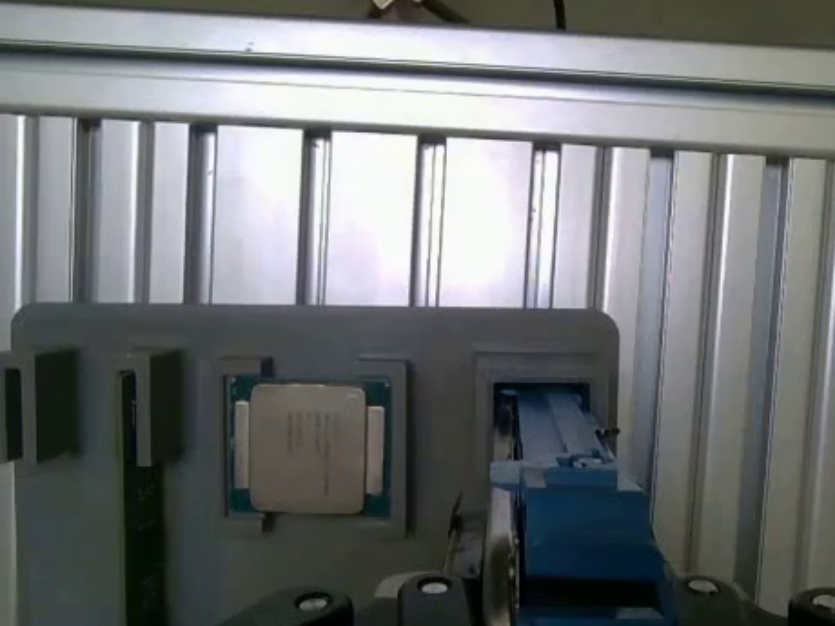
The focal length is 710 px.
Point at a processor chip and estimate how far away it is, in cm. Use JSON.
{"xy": [305, 427], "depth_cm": 22.6}
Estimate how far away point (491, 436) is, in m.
0.226
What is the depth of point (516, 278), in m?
0.247
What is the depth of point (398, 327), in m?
0.237
